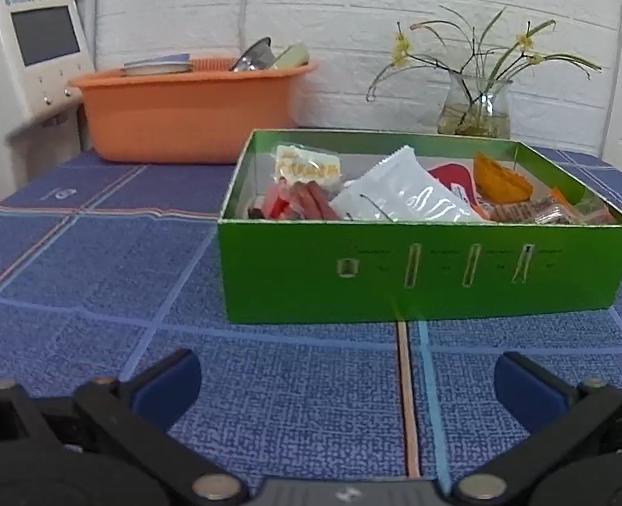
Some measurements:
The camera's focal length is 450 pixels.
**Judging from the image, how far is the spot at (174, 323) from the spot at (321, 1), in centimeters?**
Approximately 60.0 cm.

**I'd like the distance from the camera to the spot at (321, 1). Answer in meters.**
0.658 m from the camera.

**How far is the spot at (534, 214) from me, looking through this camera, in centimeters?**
27.7 cm, roughly.

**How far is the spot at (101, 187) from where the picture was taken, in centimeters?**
Maybe 49.2 cm.

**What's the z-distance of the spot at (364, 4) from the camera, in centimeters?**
Depth: 65.3 cm.

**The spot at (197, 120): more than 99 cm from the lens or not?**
No.

